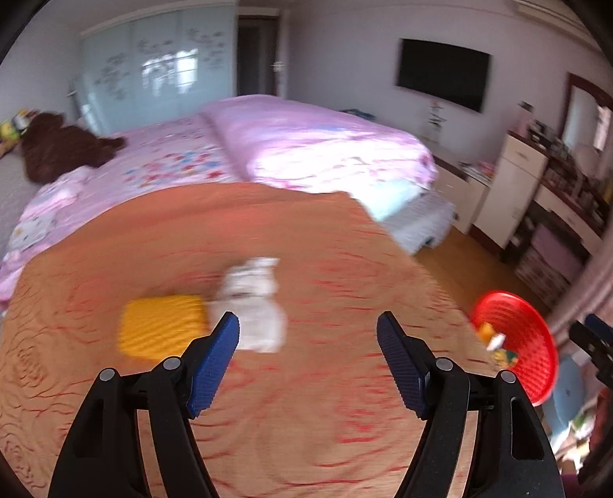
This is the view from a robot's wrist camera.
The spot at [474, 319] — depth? The camera is separated from the spot at [474, 319] by 27.0 centimeters.
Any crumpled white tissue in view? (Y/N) Y
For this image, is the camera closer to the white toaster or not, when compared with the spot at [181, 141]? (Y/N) I can't spot any white toaster.
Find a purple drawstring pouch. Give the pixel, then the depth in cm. This image doesn't seem to have a purple drawstring pouch in it.
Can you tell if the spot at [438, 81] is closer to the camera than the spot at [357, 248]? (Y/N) N
